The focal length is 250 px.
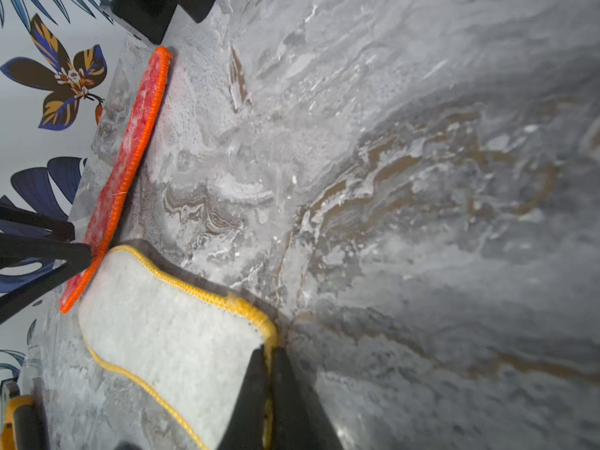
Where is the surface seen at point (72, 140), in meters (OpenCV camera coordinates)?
(-0.346, -0.119, 0.340)

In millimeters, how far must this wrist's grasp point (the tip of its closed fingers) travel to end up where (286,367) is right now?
15

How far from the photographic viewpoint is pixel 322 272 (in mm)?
95

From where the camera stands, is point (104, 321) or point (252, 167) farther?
point (104, 321)

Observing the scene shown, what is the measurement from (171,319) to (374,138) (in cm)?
13.2

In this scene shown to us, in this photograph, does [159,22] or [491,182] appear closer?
[491,182]

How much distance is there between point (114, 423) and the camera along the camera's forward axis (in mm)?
152

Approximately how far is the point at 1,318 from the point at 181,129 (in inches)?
6.65

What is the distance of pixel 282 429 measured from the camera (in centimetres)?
6.3

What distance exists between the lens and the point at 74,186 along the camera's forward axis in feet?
1.160

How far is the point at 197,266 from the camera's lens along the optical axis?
5.32 inches

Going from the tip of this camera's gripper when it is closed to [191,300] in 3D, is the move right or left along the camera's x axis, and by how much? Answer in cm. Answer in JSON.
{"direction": "left", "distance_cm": 4.7}

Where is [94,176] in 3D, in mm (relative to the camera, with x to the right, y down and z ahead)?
(-254, -56, 281)

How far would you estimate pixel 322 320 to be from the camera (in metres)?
0.090

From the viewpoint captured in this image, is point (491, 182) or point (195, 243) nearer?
point (491, 182)

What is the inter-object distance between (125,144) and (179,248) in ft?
0.444

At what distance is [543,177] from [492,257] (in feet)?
0.070

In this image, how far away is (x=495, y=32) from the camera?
0.080 meters

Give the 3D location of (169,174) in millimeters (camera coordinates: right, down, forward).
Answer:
(-95, -34, 171)

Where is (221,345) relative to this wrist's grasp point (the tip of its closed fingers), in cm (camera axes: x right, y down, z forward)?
(-2.4, 0.1, 1.4)

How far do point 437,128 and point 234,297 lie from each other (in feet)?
0.321

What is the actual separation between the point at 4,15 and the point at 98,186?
0.771 feet

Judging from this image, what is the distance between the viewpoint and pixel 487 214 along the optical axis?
0.241 feet

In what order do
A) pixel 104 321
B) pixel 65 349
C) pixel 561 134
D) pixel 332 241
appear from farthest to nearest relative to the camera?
pixel 65 349 → pixel 104 321 → pixel 332 241 → pixel 561 134

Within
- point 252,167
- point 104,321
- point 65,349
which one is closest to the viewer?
point 252,167

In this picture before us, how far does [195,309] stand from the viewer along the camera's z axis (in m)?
0.124

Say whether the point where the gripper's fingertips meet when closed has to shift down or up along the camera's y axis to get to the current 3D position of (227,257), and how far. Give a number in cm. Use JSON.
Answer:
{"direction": "up", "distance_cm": 3.4}
